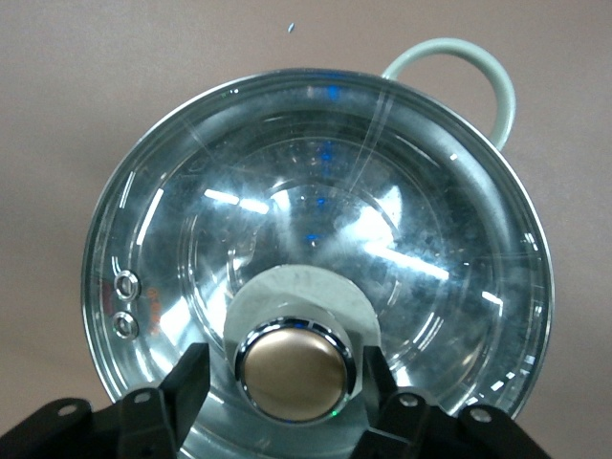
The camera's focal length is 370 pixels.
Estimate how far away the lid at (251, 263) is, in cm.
18.4
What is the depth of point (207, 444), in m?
0.200
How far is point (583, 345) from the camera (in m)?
0.314
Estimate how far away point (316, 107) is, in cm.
17.7
